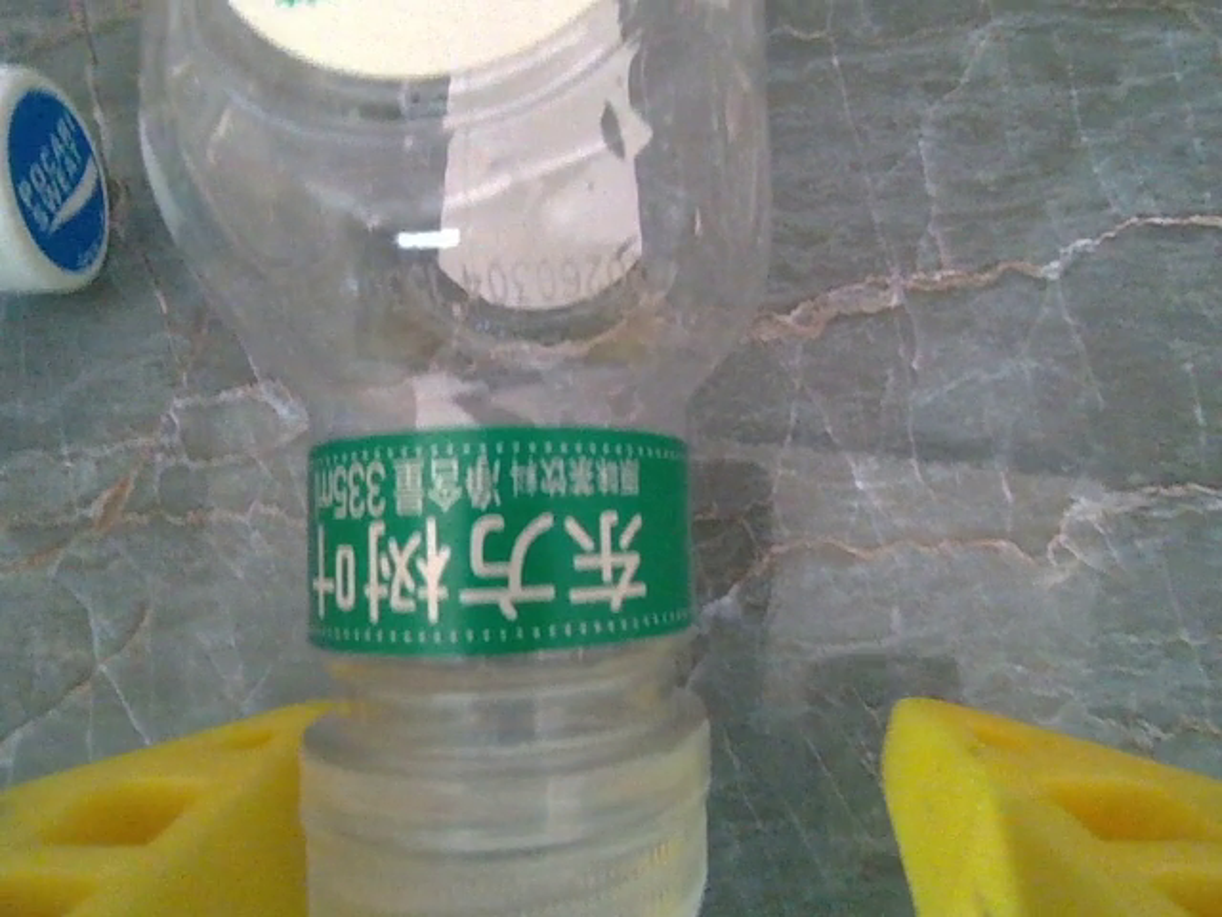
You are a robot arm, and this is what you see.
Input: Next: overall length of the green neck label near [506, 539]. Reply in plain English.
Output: Roughly 0.036 m.
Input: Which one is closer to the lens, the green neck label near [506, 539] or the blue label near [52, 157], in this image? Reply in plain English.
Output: Closer: the green neck label
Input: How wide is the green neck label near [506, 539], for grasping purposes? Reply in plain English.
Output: 0.019 m wide.
